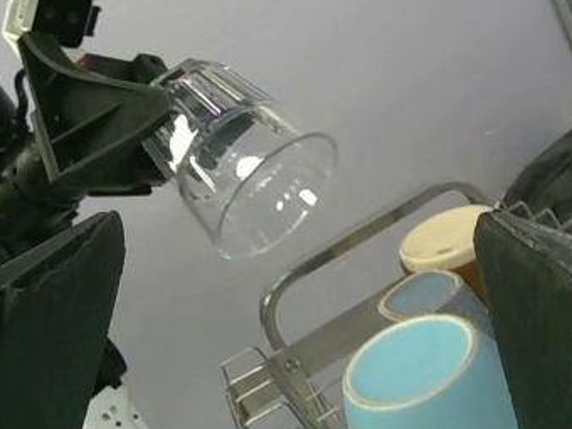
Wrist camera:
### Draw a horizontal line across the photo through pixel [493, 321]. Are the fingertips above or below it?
above

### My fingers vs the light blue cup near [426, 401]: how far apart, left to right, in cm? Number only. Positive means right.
+4.4

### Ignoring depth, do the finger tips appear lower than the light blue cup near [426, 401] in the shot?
no

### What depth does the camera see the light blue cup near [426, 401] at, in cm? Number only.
23.4

